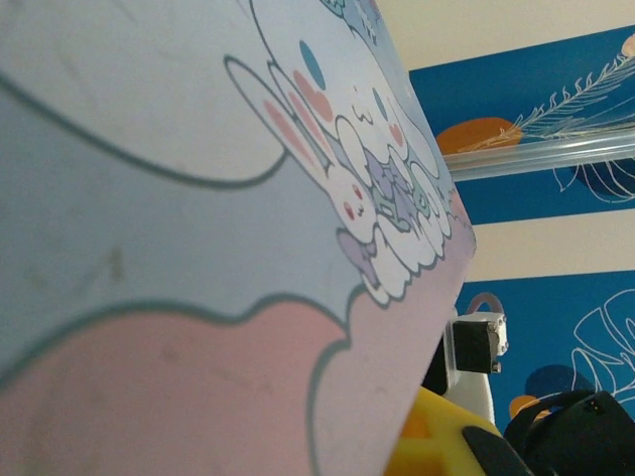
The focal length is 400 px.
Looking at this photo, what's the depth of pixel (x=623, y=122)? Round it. Depth: 27 inches.
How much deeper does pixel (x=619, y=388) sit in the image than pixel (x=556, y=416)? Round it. Looks like 16 inches.
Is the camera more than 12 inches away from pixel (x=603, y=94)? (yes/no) yes
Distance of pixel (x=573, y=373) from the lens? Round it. Approximately 25 inches.
